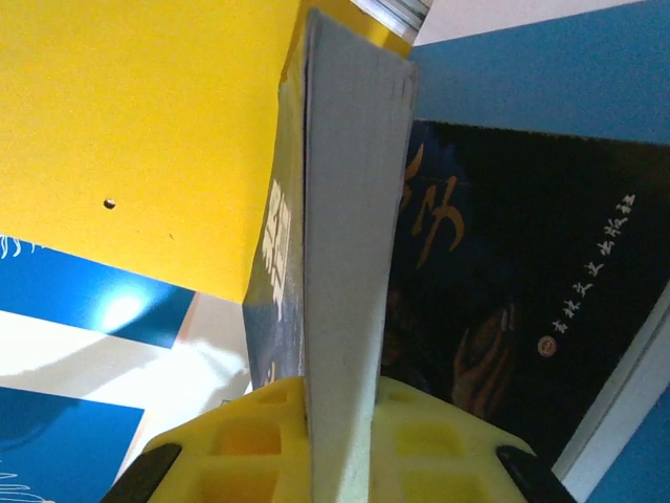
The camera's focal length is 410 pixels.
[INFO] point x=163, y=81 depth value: 21.9 cm
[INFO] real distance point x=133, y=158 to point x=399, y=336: 17.5 cm
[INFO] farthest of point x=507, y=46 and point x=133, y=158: point x=133, y=158
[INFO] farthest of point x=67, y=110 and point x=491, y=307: point x=67, y=110
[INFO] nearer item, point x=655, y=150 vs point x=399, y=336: point x=655, y=150
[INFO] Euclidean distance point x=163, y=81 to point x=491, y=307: 20.0 cm
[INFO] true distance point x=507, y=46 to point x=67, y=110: 21.6 cm
